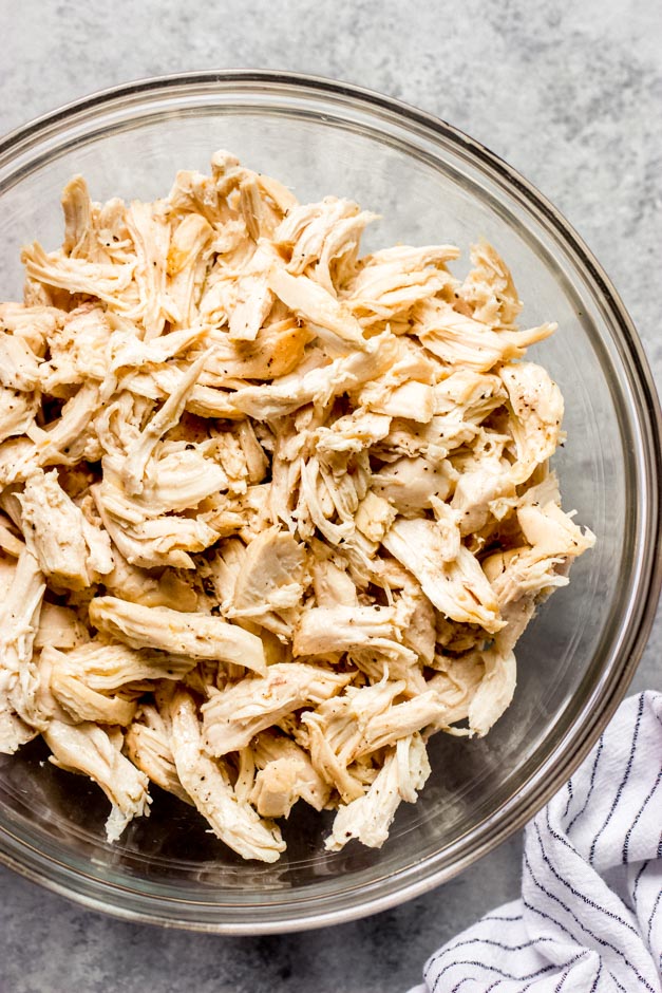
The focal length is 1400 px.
By my estimate, the seasoned chicken piece at x=176, y=633 is 417 mm from the camera.
Measured across, the seasoned chicken piece at x=176, y=633 comes to 12 mm.
Tip to tip, the seasoned chicken piece at x=176, y=633 measures about 53 mm.
